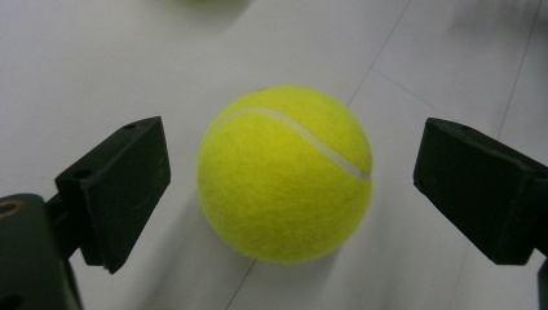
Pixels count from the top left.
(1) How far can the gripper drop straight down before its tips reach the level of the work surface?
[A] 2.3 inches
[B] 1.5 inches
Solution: [B] 1.5 inches
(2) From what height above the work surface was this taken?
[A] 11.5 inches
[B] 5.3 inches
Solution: [B] 5.3 inches
